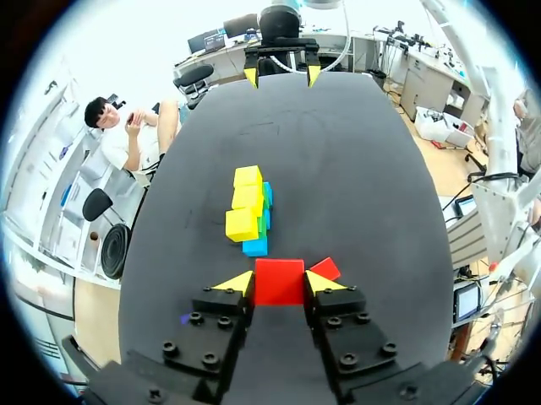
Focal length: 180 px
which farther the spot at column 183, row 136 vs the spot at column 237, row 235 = The spot at column 183, row 136.
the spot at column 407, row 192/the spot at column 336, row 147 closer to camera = The spot at column 407, row 192.
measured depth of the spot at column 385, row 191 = 279 mm.
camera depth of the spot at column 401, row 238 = 237 mm.
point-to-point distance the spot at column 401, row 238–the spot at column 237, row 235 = 250 mm.
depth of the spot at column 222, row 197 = 329 mm.
